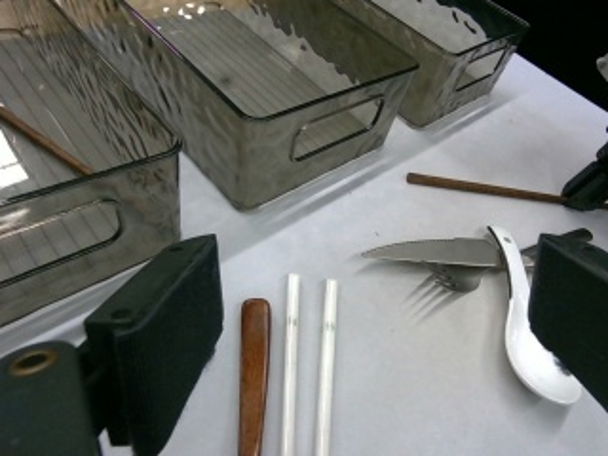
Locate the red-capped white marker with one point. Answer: I'd need a view that shows the red-capped white marker, and this one doesn't.
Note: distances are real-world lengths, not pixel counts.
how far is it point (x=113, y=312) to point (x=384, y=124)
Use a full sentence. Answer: The vector from point (x=113, y=312) to point (x=384, y=124) has a length of 285 millimeters.
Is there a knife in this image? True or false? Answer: True
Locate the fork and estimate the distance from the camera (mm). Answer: (x=455, y=280), 270 millimeters
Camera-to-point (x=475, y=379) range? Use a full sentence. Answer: The estimated depth of point (x=475, y=379) from the camera is 231 millimeters.
